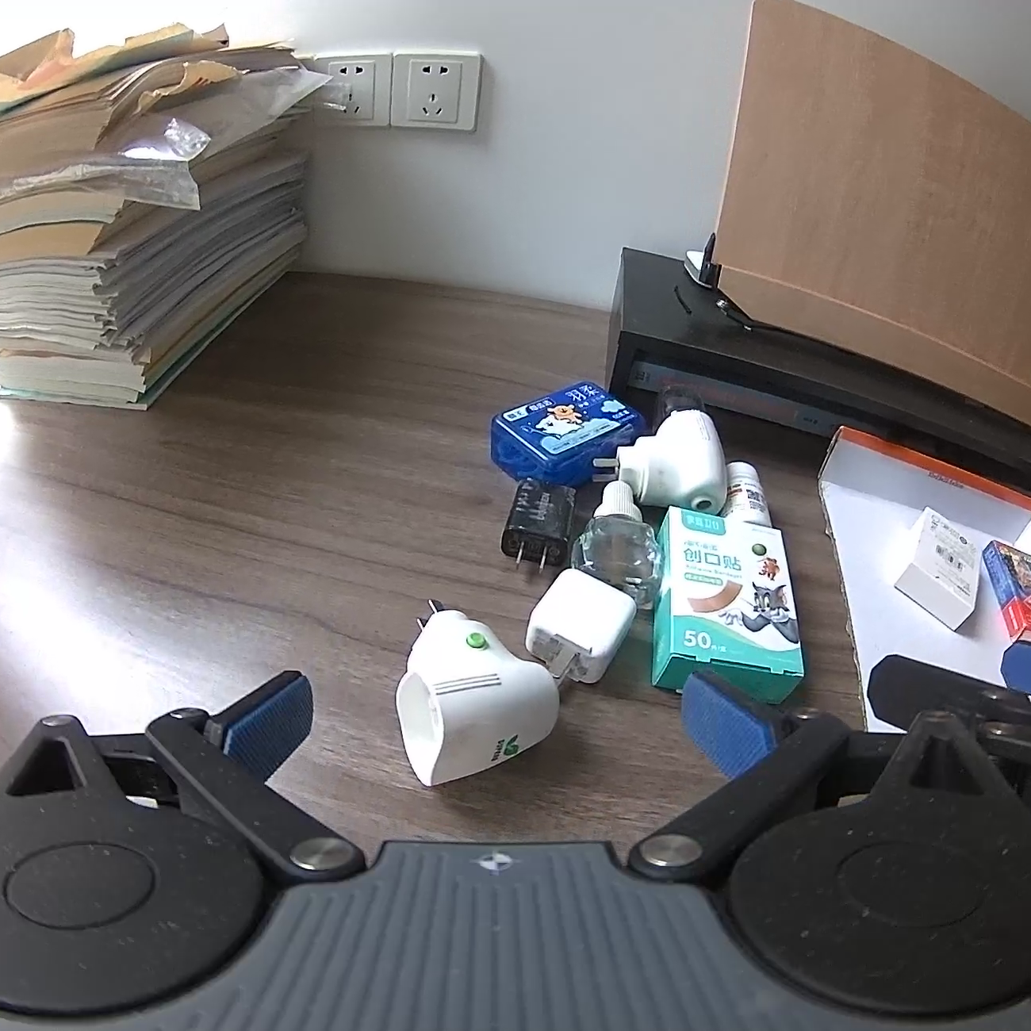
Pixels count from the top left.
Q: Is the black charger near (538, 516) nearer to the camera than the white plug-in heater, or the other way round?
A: white plug-in heater
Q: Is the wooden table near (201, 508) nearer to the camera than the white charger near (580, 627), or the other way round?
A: white charger
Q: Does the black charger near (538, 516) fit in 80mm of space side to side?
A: yep
